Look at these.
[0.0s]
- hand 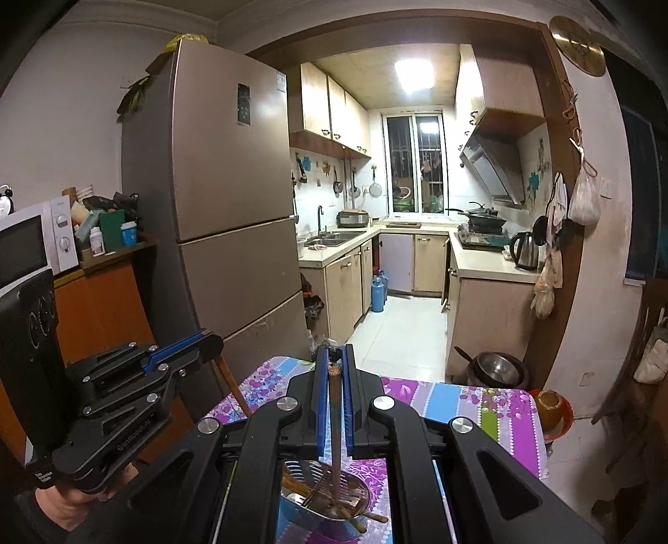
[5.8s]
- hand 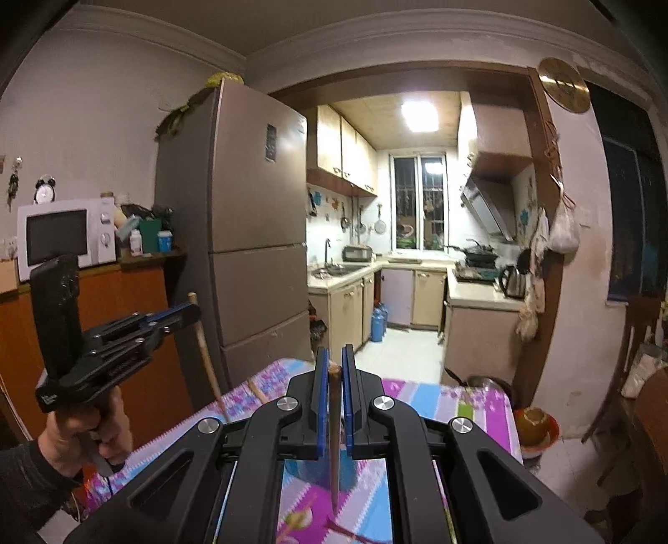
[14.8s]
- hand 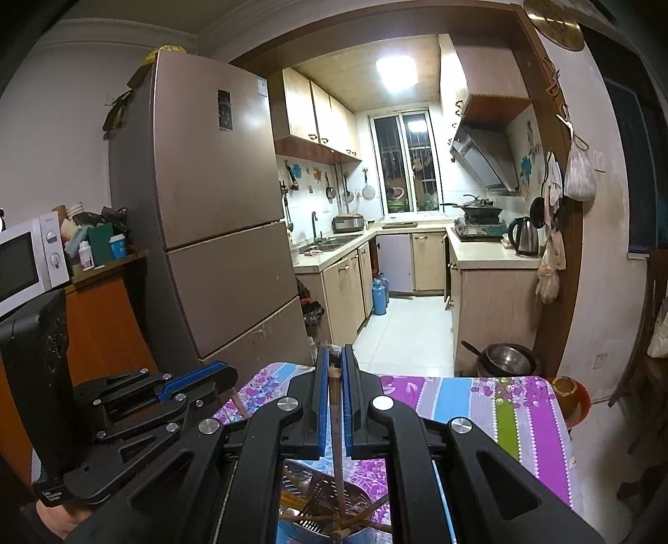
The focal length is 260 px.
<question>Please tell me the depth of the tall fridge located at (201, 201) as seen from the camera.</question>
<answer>688 mm</answer>
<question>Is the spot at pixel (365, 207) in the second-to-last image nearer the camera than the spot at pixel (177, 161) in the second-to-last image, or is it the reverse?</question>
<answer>the spot at pixel (177, 161) in the second-to-last image</answer>
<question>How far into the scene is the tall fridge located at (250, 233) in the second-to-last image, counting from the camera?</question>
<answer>947 mm</answer>
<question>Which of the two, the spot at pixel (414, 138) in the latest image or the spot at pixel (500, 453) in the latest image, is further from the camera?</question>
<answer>the spot at pixel (414, 138) in the latest image</answer>
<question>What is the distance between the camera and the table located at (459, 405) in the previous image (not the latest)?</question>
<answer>570 mm</answer>
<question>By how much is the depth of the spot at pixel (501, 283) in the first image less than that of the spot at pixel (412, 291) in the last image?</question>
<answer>1697 mm</answer>
